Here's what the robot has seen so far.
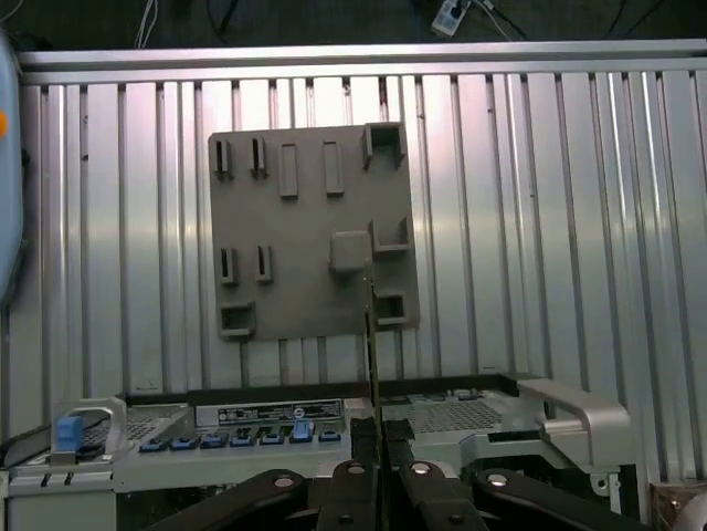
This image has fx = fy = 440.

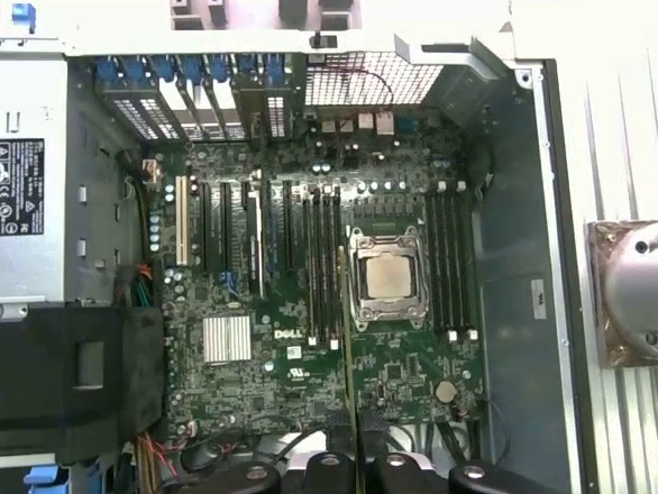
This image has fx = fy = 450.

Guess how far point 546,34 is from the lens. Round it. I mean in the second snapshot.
0.33 m
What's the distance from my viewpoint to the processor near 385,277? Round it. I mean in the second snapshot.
0.44 m
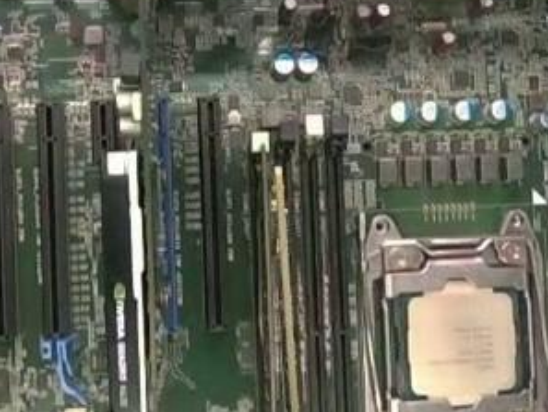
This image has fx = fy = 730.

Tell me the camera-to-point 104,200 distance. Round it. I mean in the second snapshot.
0.35 m
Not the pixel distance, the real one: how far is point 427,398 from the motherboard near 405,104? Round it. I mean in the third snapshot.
0.12 m
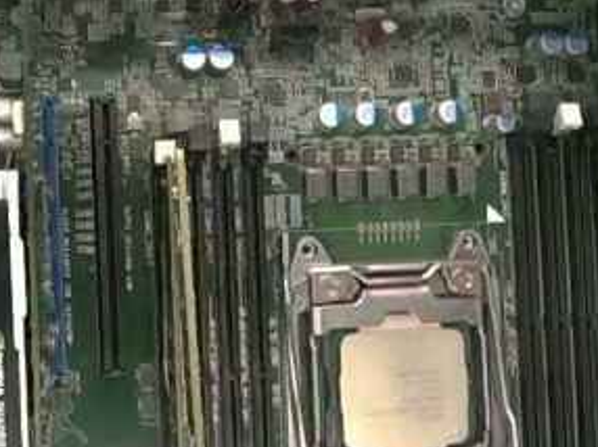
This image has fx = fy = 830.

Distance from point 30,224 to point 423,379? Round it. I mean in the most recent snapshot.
0.15 m
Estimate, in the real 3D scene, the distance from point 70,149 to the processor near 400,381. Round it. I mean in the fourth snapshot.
0.13 m
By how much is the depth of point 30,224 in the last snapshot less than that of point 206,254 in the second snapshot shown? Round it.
0.23 m
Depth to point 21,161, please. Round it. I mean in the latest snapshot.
0.21 m
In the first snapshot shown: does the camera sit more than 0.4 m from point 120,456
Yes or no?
no
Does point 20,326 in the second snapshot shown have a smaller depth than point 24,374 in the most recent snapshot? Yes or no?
no
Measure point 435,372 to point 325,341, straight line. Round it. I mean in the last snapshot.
0.04 m
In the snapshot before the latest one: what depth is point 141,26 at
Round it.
0.22 m
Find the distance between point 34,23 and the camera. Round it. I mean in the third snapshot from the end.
0.31 m
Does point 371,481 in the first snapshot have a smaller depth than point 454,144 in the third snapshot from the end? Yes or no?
yes
